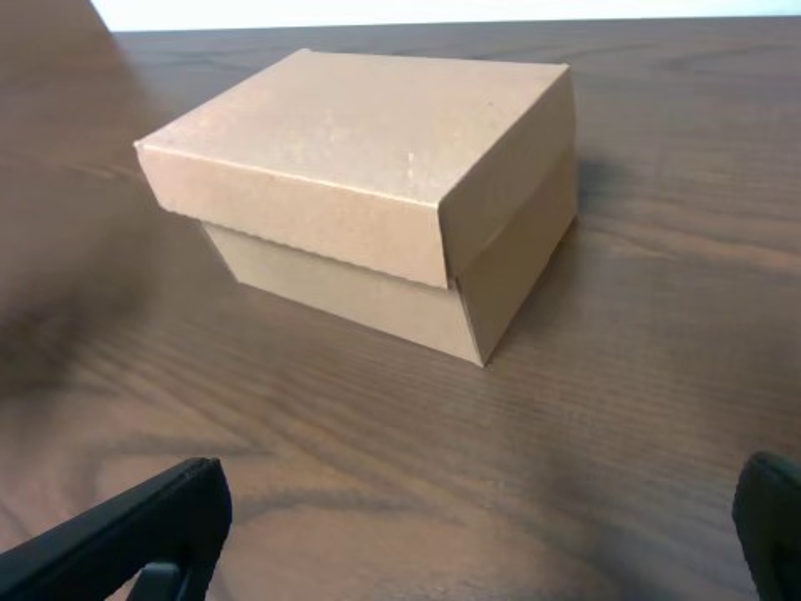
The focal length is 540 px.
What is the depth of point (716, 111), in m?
0.41
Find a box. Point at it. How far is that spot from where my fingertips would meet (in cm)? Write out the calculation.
Where the fingertips would meet: pixel (474, 496), depth ~ 9.5 cm
Box: pixel (371, 174), depth ~ 22.8 cm
Ahead = object depth - fingertip depth = 22.8 - 9.5 = 13.3 cm
Right of the fingertips ~ -4.4 cm
Down from the fingertips ~ -8.7 cm
Distance = sqrt(ahead**2 + right**2 + down**2) = sqrt(13.3**2 + (-4.4)**2 + (-8.7)**2) = 16.5 cm
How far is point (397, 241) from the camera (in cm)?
22.5
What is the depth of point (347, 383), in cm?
29.2
